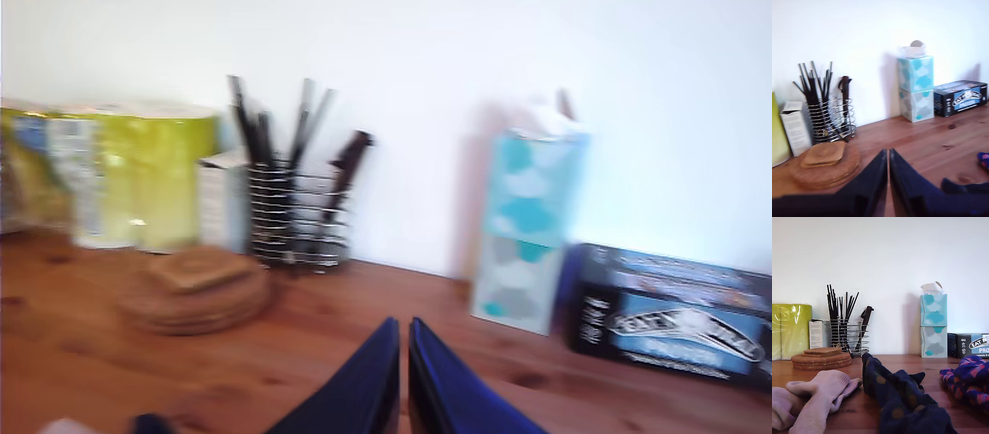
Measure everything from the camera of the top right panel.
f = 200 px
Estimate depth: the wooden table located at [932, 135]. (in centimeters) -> From the lens, the wooden table located at [932, 135] is about 68 centimeters away.
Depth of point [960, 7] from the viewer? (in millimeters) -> The camera sees point [960, 7] at a depth of 880 millimeters.
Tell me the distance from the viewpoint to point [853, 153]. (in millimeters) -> Point [853, 153] lies at roughly 566 millimeters from the camera.
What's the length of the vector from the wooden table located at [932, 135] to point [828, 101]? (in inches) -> The real-world distance between the wooden table located at [932, 135] and point [828, 101] is approximately 14 inches.
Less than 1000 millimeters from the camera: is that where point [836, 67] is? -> Yes.
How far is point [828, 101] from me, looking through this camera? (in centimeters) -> Point [828, 101] is at a depth of 68 centimeters.
